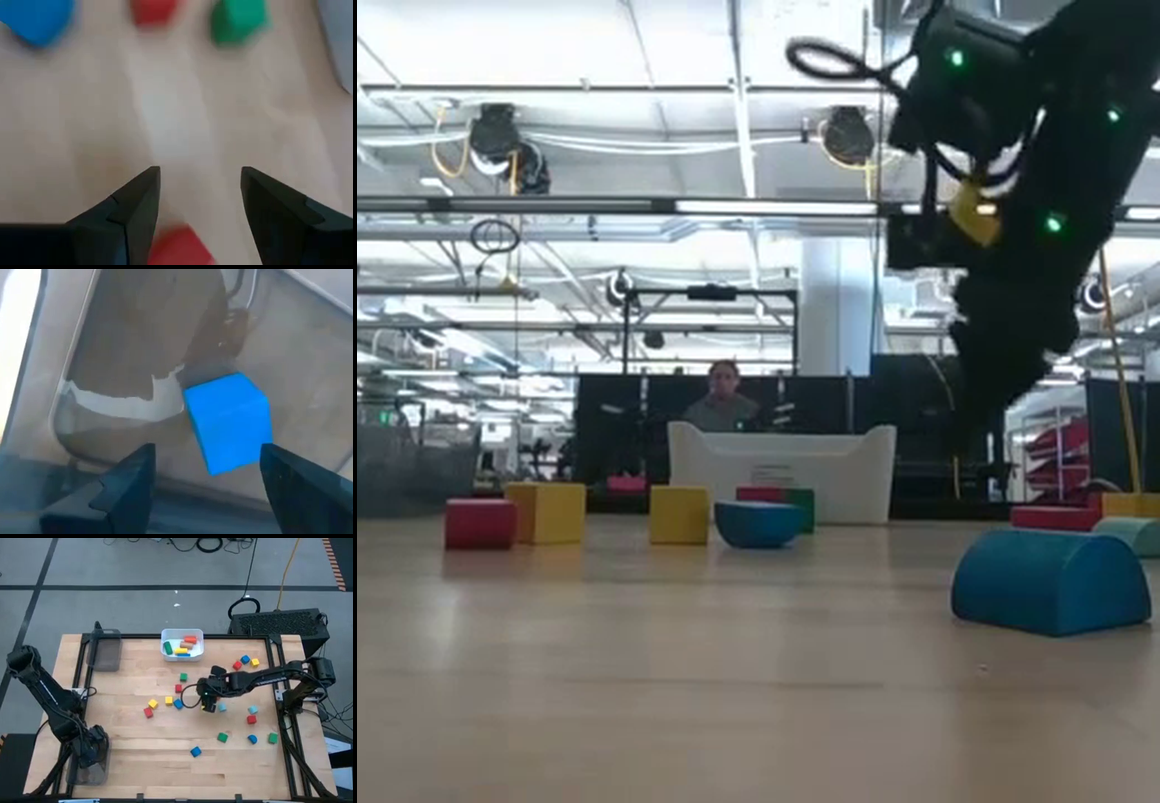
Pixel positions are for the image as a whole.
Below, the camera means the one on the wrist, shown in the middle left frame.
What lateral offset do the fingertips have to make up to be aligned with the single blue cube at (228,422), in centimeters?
right: 1.0cm
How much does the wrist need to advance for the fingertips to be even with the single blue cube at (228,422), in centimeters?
0.6cm
